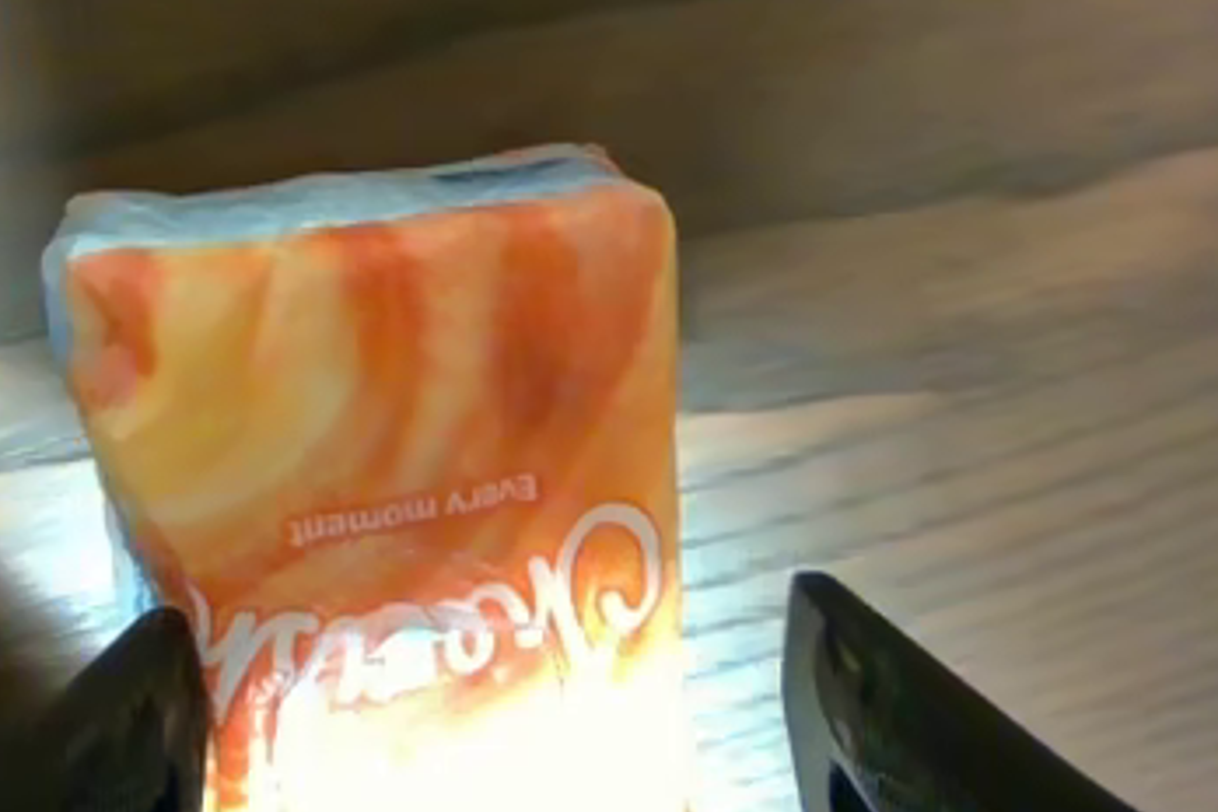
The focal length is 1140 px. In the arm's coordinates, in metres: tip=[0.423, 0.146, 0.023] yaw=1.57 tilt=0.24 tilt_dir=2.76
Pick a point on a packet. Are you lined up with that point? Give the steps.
Packet: pixel (386, 425)
Spot straight below the gripper: (459, 695)
Gap right in the image ≈ -0.006 m
Gap up in the image ≈ 0.024 m
Image right, in the arm's axes = (cos(yaw), sin(yaw)) = (cos(1.57), sin(1.57)) = (0.001, 1.000)
Image up, in the arm's axes = (-sin(yaw), cos(yaw)) = (-1.000, 0.001)
Move = gap right × image right + gap up × image up = -0.006 × (0.001, 1.000) + 0.024 × (-1.000, 0.001) = (-0.024, -0.006) m
Target = tip + move = (0.423, 0.146) + (-0.024, -0.006) = (0.399, 0.140) m
Length of the move = √((-0.024)² + (-0.006)²) = 0.025 m
Lined up (within 0.02 m)? 0.025 ≥ 0.02, so no
